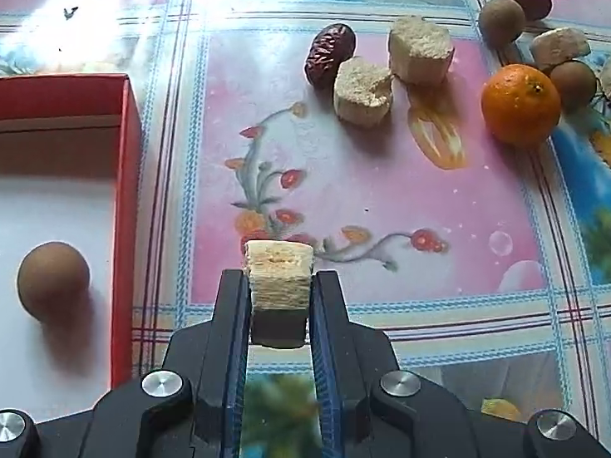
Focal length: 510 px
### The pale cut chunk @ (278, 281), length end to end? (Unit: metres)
0.026 metres

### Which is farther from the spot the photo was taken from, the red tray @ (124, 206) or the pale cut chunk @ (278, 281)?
the red tray

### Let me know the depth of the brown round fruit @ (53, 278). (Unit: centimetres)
14.2 centimetres

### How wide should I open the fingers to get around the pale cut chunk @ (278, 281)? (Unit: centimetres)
1.3 centimetres

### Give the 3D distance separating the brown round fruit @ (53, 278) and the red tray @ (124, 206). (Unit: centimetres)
3.2 centimetres

